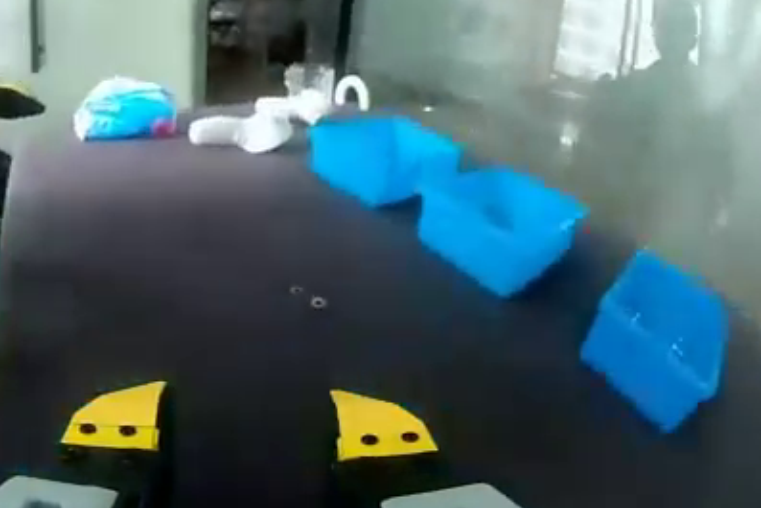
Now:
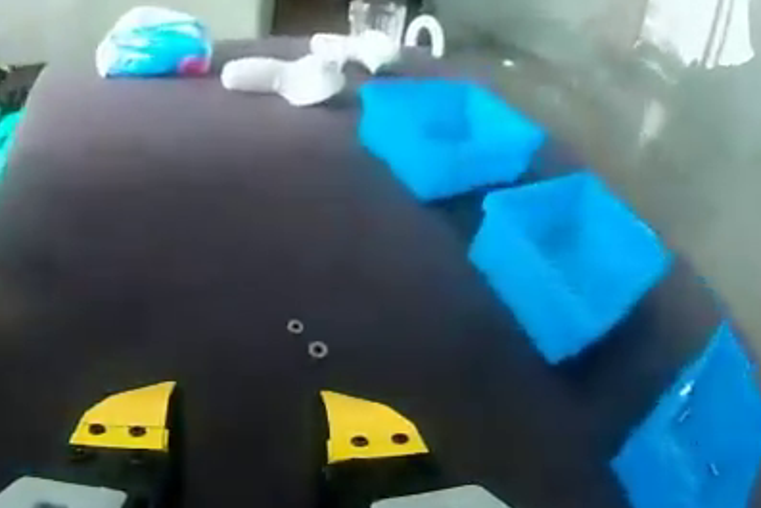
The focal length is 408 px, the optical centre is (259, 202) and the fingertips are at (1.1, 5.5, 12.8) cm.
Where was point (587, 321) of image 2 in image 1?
[526, 250]
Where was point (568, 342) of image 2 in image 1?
[515, 273]
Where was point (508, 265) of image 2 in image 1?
[450, 229]
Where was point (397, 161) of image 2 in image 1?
[347, 180]
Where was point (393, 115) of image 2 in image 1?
[339, 146]
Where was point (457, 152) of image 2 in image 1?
[395, 167]
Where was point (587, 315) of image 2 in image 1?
[524, 246]
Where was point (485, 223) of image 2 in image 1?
[428, 204]
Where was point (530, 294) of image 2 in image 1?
[474, 245]
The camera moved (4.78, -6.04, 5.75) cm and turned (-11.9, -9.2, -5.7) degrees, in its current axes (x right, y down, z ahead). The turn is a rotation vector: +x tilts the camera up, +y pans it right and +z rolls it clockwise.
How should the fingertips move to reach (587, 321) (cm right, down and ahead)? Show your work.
Same point in image 1: (526, 250)
Lens distortion: too large to triangulate
Estimated depth ≈ 16.8 cm
Right of the camera ≈ 18.6 cm
Down from the camera ≈ 6.8 cm
From the fingertips = (right, down, depth) − fingertips = (18.6, 6.8, 16.8) − (1.1, 5.5, 12.8) = (17.5, 1.3, 4.0) cm
Between the fingers? no
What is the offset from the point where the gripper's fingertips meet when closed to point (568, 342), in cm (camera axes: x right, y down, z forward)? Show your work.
Same point in image 1: (515, 273)
Lens distortion: too large to triangulate
Estimated depth ≈ 18.2 cm
Right of the camera ≈ 18.6 cm
Down from the camera ≈ 8.4 cm
From the fingertips = (right, down, depth) − fingertips = (18.6, 8.4, 18.2) − (1.1, 5.5, 12.8) = (17.5, 2.9, 5.4) cm
Between the fingers? no
